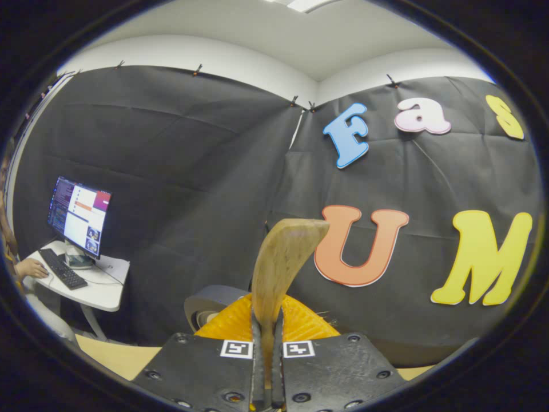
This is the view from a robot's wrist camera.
From this vantage point, how far off is the surface at (x=278, y=127) in inches? No need to be exact. Number only. 46
how far away is the surface at (x=359, y=116) from the camera in this shot
Give it in inches. No need to be exact. Number only. 30
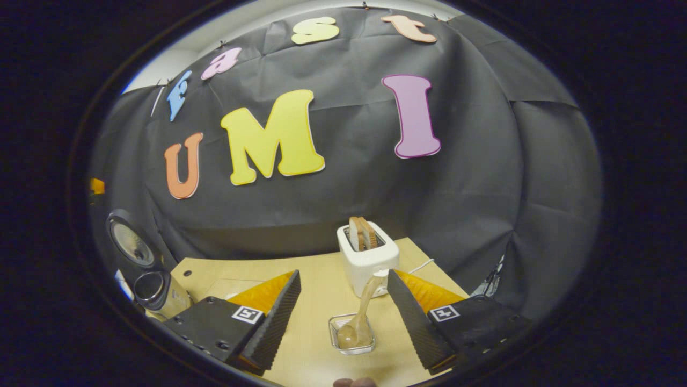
From this vantage point, how far off is the surface at (x=229, y=147) in inches? No need to be exact. Number only. 20
how far away is the surface at (x=250, y=154) from the camera in this shot
Give it in inches. No need to be exact. Number only. 20
